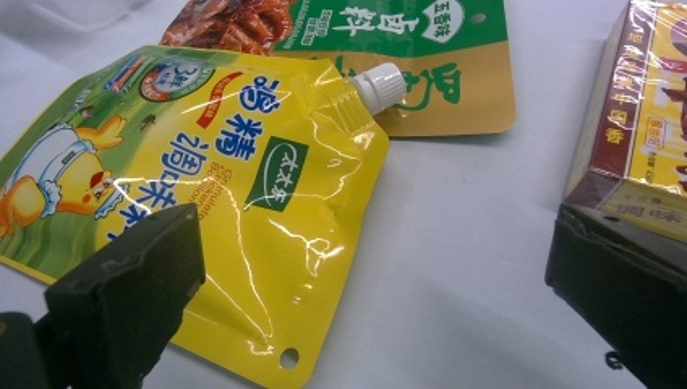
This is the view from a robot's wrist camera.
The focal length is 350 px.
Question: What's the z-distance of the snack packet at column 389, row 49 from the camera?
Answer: 20.4cm.

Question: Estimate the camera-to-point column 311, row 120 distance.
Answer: 15.6cm.

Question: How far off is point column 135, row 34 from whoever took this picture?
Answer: 26.8cm.

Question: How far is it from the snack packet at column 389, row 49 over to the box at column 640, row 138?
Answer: 12.8cm.

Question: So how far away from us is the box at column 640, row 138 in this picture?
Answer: 12.9cm.

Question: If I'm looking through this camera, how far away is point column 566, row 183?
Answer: 15.0cm.

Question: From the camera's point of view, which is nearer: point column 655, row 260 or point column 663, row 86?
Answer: Point column 655, row 260.

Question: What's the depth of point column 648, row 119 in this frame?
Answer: 13.3cm.

